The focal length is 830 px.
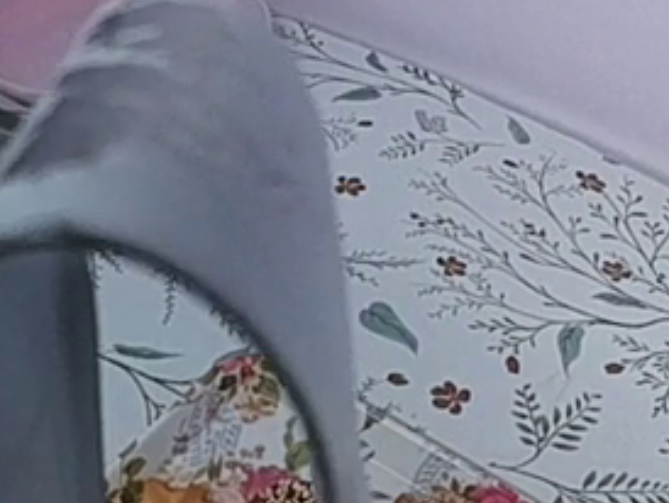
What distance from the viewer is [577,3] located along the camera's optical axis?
0.49m

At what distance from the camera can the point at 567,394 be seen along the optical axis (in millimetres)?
350

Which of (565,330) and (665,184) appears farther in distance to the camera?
(665,184)

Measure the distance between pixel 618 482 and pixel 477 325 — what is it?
0.10 m

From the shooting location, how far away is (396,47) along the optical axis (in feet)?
1.88

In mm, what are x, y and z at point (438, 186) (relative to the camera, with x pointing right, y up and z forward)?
(56, 35, 448)

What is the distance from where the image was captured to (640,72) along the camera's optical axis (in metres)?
0.49

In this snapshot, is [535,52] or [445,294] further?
[535,52]

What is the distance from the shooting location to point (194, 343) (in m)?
0.34

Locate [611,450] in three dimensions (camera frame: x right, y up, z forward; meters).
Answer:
(0.118, -0.081, 0.330)

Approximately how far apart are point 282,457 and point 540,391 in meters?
0.12

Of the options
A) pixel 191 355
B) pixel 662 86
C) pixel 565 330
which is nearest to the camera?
pixel 191 355

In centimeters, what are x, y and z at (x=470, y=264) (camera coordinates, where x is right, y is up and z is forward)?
(6.6, -0.6, 40.5)

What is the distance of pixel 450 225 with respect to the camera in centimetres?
42.5

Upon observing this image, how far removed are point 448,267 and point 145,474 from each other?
0.18 metres

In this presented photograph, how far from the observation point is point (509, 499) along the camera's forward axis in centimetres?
28.8

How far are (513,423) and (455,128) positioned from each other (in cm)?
21.5

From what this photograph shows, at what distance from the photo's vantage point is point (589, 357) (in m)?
0.37

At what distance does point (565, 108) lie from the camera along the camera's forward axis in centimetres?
53.0

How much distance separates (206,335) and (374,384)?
74 millimetres

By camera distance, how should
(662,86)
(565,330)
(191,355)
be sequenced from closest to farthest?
(191,355), (565,330), (662,86)

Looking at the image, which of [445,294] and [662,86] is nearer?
[445,294]
